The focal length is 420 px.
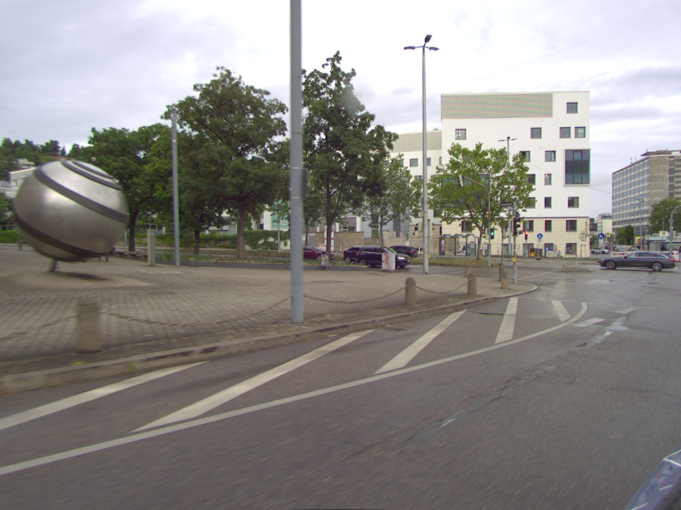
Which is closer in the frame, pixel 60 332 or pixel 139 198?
pixel 60 332

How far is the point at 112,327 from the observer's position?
22.6 feet

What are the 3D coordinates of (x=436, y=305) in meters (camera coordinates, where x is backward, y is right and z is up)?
(-10.68, 2.41, -1.24)

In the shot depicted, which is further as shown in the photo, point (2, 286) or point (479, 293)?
point (479, 293)

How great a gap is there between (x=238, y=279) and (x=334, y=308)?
297 inches

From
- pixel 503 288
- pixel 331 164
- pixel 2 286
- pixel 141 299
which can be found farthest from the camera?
pixel 331 164

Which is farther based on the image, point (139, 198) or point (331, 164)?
point (139, 198)

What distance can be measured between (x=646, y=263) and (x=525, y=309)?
91.8 feet

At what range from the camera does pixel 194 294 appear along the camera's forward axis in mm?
11181

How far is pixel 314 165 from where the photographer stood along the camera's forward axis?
2725cm

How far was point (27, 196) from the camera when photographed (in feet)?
37.9

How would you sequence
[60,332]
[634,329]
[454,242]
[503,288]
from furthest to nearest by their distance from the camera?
1. [454,242]
2. [503,288]
3. [634,329]
4. [60,332]

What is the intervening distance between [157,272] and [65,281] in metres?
5.31

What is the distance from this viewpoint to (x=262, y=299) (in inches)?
417

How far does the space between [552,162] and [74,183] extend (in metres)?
72.7

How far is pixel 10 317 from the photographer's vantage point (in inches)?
299

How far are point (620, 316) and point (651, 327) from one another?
132 cm

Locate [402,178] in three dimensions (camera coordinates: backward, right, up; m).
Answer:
(-40.87, 5.95, 7.13)

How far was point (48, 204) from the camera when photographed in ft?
37.6

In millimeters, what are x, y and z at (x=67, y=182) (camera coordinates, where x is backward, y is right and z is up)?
(-11729, -7642, 1935)

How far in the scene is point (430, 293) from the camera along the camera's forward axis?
13.3m

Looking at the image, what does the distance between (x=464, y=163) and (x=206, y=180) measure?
66.1 ft

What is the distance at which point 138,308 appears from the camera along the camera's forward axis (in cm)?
883
